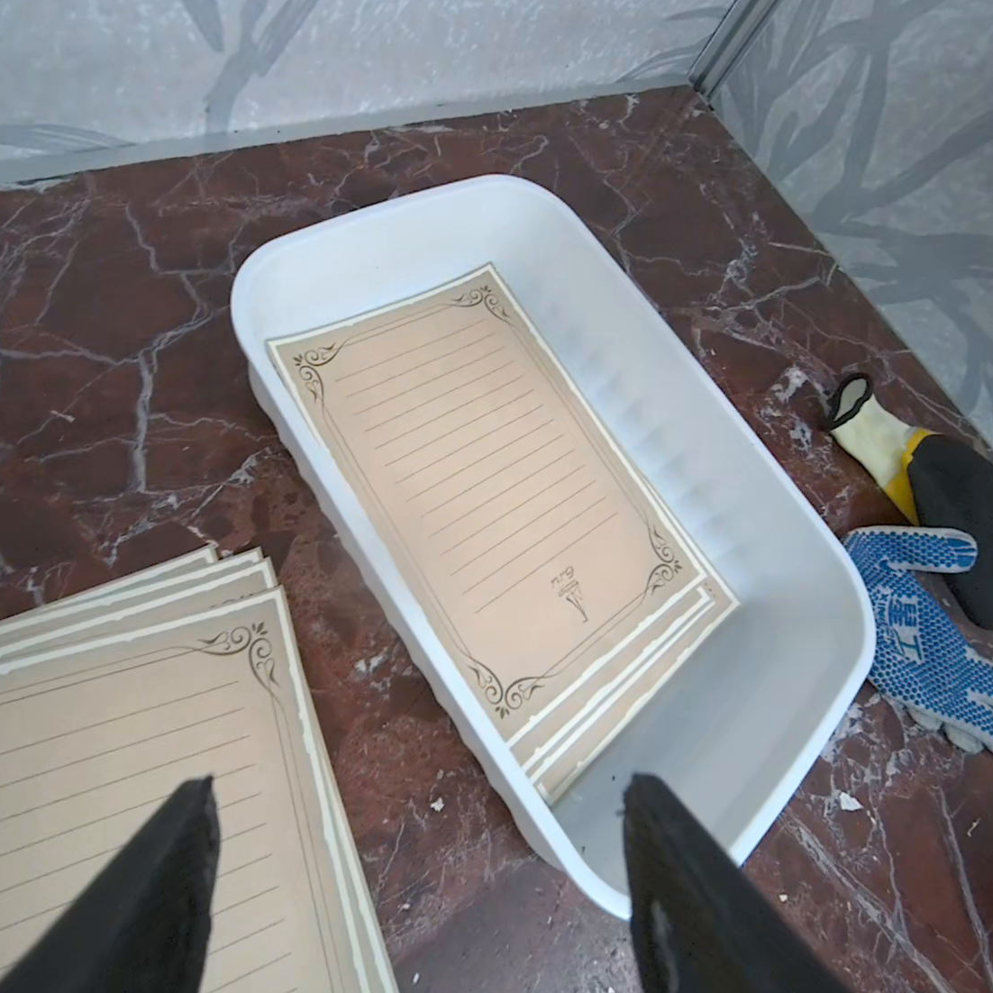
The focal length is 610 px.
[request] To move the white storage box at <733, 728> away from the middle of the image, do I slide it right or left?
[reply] right
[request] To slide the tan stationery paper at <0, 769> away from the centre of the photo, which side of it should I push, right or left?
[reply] right
